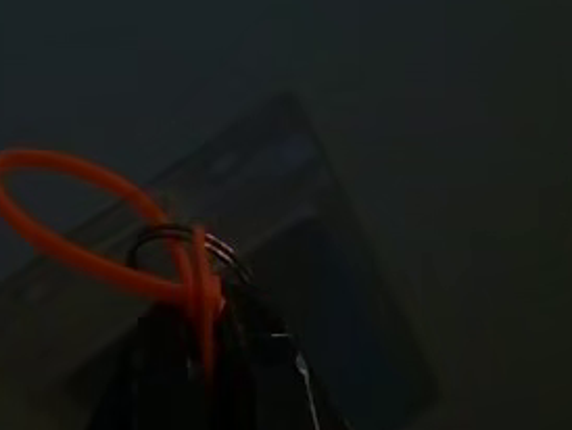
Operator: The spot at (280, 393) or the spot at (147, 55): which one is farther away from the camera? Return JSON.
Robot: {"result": "spot at (147, 55)"}
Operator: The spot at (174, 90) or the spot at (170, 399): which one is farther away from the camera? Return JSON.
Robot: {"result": "spot at (174, 90)"}
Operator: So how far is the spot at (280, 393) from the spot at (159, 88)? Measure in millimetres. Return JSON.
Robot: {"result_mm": 216}
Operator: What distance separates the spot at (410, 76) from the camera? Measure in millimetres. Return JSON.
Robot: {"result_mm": 314}
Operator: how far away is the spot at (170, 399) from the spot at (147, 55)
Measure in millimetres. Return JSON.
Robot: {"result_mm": 209}
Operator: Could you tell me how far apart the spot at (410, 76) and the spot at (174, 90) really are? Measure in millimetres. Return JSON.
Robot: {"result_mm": 85}
